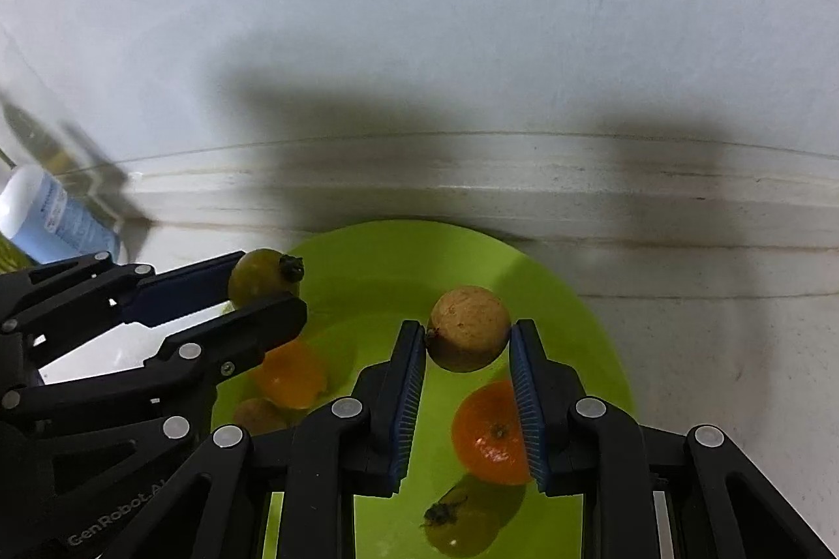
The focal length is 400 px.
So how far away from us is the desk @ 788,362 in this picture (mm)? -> Roughly 147 mm.
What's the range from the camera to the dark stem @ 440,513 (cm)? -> 12.0 cm from the camera.
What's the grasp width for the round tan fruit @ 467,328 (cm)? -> I'd say 2.5 cm.
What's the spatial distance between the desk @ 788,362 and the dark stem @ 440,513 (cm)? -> ~18.0 cm
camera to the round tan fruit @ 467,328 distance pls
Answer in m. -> The depth is 0.112 m.
